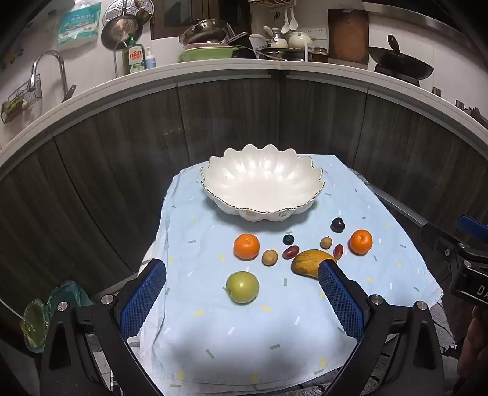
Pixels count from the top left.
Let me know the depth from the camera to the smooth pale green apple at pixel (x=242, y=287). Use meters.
It's about 0.238 m away.
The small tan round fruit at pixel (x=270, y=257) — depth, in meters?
It's roughly 0.299 m from the lens.
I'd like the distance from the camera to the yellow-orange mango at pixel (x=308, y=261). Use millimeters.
Close to 277 mm.
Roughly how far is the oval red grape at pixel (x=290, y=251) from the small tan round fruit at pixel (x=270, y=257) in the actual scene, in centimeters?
Roughly 4.1 cm in a straight line.
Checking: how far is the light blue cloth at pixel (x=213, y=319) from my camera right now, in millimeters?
About 236 mm.
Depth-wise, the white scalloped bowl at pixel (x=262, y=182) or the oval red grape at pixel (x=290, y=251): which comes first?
It looks like the oval red grape is nearer.
